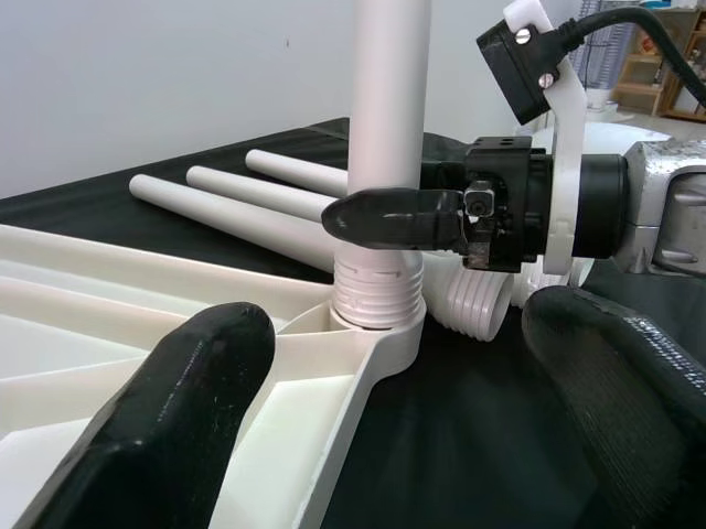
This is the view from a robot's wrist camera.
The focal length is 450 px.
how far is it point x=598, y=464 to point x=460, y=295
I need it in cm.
18.5 cm.

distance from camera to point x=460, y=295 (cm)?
25.8 cm.

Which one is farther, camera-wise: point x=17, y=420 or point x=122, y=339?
Point x=122, y=339.

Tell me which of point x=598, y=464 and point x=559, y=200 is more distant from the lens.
Point x=559, y=200.

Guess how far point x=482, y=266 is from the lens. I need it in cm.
21.0 cm.

